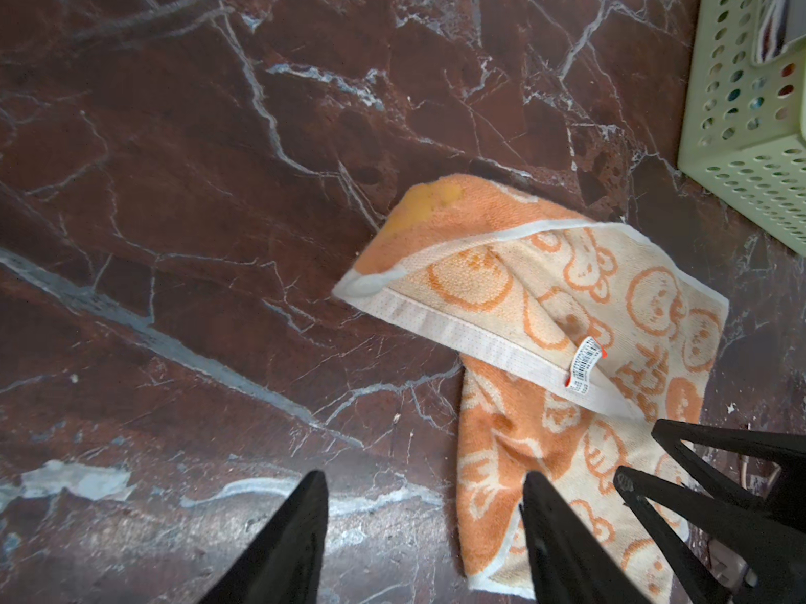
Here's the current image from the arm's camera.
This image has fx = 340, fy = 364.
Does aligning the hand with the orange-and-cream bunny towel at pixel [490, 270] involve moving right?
yes
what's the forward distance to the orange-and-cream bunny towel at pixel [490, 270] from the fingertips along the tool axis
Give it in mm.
approximately 111mm
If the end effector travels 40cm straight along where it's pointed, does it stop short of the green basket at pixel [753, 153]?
no
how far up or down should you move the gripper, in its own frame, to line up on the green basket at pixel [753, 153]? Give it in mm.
up 63mm
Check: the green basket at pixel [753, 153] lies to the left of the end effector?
no
